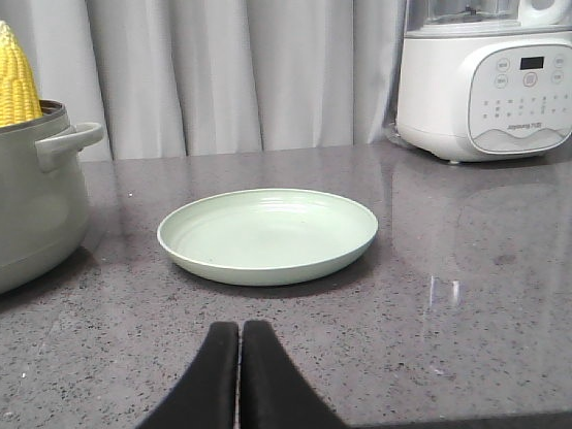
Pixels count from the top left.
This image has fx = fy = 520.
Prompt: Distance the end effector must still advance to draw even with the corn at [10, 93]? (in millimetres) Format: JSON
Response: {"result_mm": 374}

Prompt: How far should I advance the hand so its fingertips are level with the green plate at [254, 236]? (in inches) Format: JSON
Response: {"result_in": 14.1}

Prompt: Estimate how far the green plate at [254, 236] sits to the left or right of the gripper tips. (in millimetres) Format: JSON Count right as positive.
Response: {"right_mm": 18}

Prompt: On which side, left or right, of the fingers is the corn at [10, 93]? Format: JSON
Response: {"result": "left"}

